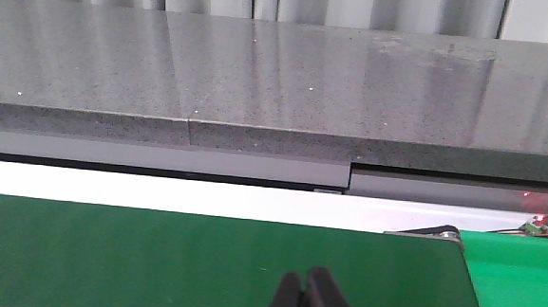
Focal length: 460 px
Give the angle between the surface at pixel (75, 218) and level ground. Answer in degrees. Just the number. 0
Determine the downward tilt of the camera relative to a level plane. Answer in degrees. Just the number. 30
